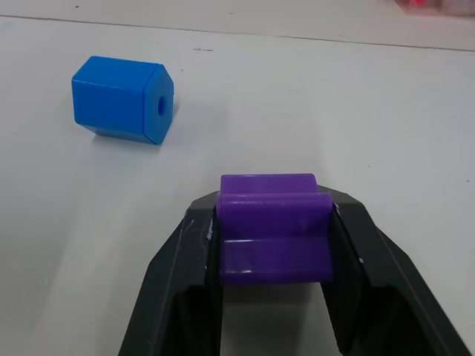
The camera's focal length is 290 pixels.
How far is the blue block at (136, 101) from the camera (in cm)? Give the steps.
Physical size ~ 4.4 cm
Edge pixels: (72, 93), (173, 106)
Size in pixels = sqrt((173 - 72)**2 + (106 - 93)**2) = 102 px
Distance = focal length * physical size / size in pixels = 290 * 4.4 / 102 = 12.5 cm
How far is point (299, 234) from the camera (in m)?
0.077
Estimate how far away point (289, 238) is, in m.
0.077
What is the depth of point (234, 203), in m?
0.074
